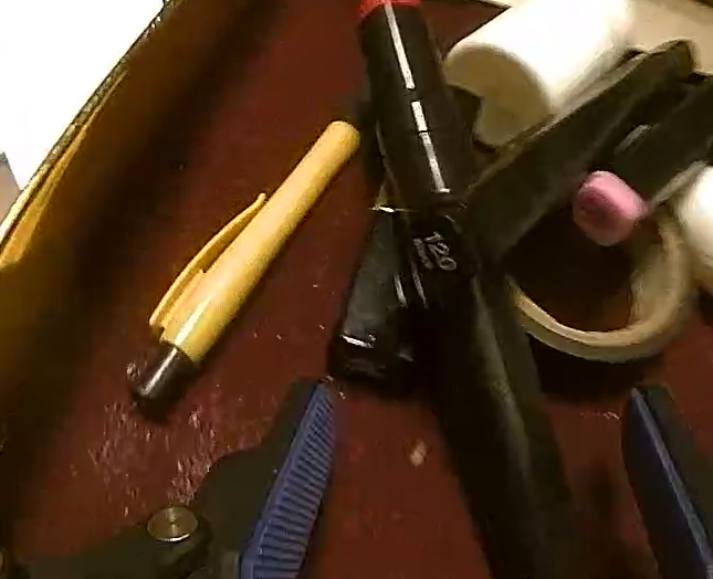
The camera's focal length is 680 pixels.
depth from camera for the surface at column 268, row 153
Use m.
~0.157 metres

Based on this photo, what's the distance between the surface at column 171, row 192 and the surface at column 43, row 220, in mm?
~44 millimetres

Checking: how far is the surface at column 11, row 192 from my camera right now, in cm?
~10.5 centimetres

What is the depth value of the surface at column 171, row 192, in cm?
~14.9 centimetres

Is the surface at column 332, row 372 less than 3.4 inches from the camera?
No

